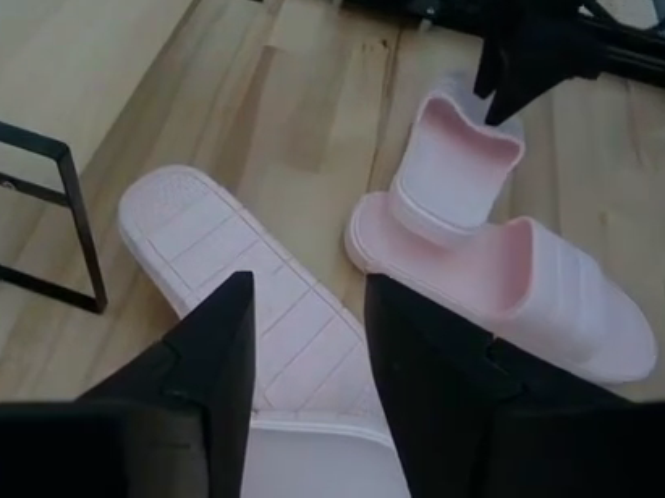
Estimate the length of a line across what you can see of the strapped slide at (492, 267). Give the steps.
True size ≈ 25.1 cm
Edges: (359, 202), (655, 347)
Size in pixels = √((655 − 359)² + (347 − 202)²) = 330 px
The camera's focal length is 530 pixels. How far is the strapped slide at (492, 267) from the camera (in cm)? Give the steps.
Distance from the camera = focal length × true size ÷ size in pixels = 530 × 25.1 ÷ 330 = 40.3 cm
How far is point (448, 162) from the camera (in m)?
0.45
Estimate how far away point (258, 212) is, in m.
0.46
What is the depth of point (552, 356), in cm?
38.0
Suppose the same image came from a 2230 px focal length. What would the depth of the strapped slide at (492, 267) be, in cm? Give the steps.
Distance from the camera = focal length × true size ÷ size in pixels = 2230 × 25.1 ÷ 330 = 169.6 cm
